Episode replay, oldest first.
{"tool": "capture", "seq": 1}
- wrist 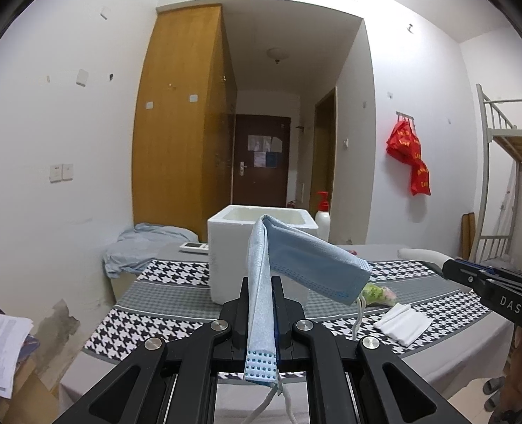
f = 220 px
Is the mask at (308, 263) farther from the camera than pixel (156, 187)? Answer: nope
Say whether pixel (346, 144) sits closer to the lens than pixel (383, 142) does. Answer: nope
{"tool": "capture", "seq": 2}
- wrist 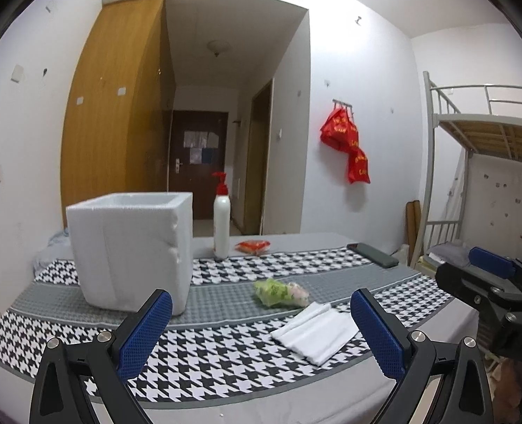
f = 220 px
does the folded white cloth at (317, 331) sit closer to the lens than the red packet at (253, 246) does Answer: yep
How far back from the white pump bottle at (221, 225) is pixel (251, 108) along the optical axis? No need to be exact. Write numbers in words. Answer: two hundred thirty-six centimetres
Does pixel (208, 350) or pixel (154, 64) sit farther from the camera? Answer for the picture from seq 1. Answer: pixel (154, 64)
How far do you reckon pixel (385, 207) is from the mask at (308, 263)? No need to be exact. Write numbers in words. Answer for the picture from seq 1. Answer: one hundred sixty-eight centimetres
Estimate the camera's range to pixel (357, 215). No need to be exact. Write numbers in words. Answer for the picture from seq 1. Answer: one hundred seventy-two centimetres
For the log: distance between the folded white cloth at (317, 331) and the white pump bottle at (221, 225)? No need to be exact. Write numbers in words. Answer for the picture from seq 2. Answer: thirty-one centimetres
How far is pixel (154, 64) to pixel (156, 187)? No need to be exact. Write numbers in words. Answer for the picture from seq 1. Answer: one hundred six centimetres
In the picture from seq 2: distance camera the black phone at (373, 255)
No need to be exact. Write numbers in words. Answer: fifty-four centimetres
